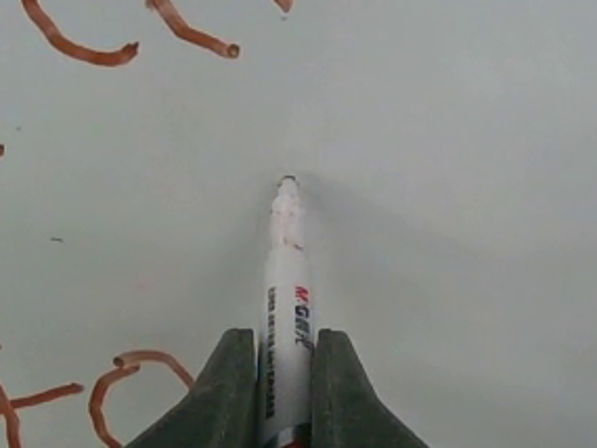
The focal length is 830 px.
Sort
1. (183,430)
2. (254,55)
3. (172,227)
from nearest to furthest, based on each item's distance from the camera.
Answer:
(183,430), (254,55), (172,227)

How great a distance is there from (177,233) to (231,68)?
1.74 inches

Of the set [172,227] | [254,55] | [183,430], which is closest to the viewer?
[183,430]

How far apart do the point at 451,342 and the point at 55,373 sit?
107 millimetres

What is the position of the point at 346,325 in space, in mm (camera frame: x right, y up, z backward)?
(13, -26, -213)

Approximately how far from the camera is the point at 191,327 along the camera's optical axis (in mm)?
216

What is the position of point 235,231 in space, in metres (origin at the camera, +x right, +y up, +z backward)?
(-0.015, -0.002, -0.202)

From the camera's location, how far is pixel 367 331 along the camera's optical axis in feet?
0.70

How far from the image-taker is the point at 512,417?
225 mm

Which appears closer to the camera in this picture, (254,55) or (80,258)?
(254,55)

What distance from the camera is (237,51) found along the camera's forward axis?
182 mm

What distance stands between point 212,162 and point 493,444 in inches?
4.46

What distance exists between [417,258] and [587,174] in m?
0.04

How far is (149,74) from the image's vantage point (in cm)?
18.5

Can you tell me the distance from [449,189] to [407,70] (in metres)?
0.03

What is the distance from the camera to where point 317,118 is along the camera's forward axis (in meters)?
0.19

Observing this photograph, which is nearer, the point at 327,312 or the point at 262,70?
the point at 262,70

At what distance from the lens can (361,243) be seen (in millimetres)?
202

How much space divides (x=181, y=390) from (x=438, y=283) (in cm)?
7.7

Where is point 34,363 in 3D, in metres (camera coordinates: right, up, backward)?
(-0.071, -0.038, -0.223)

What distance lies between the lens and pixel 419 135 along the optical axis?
188 mm

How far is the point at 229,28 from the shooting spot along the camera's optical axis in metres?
0.18

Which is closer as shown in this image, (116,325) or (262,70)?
(262,70)
